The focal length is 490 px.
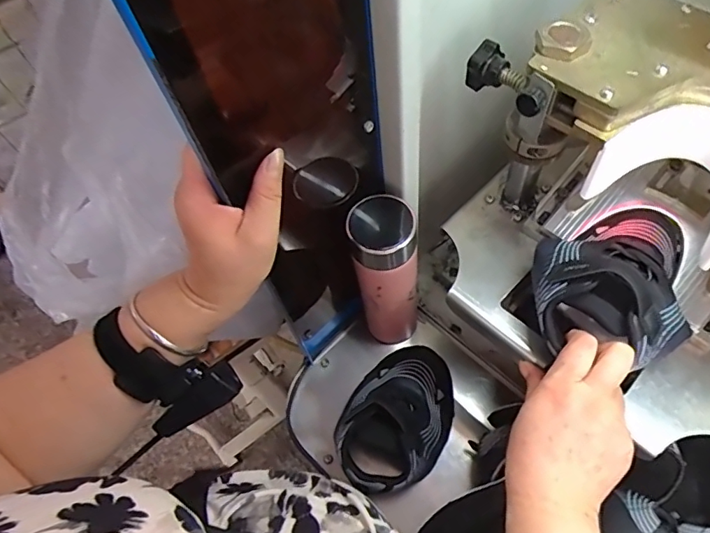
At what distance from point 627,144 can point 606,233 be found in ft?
0.300

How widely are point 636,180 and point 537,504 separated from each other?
0.299 meters

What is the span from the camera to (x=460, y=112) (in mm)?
502

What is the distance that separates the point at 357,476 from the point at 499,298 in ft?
0.753

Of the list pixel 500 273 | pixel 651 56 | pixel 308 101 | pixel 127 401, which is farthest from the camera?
pixel 308 101

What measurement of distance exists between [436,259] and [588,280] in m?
0.318

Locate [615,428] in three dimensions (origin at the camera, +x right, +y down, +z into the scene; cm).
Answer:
(18.2, 11.3, 33.5)

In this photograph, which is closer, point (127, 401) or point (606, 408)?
point (606, 408)

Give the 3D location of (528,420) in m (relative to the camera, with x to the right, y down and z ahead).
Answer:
(0.126, 0.112, 0.351)

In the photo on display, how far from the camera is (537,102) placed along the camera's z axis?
34.1 cm

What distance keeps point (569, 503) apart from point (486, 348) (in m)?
0.295

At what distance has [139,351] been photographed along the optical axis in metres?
0.368

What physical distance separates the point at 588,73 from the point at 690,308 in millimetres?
218

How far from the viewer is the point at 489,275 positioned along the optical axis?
456 mm

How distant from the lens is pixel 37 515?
23.6cm

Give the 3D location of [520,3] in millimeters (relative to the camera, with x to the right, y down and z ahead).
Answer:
(159, -250, 463)

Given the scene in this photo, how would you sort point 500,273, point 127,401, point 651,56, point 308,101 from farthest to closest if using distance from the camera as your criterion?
point 308,101, point 500,273, point 127,401, point 651,56

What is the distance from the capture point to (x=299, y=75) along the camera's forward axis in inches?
22.33

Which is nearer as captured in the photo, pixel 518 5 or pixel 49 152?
pixel 49 152

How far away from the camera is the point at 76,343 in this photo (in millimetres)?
380

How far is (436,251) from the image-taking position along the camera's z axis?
0.685 meters

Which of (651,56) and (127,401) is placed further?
(127,401)

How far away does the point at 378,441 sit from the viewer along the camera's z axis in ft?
1.671
